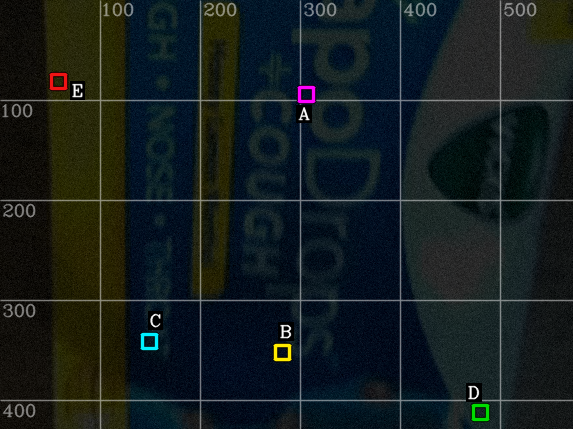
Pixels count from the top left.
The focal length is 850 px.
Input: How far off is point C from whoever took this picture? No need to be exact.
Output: Around 140 mm.
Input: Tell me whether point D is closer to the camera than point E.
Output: No.
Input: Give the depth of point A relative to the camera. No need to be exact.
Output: Around 123 mm.
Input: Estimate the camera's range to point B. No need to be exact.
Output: Around 144 mm.
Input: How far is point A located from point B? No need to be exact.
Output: Around 46 mm.
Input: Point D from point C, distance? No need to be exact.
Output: Around 61 mm.
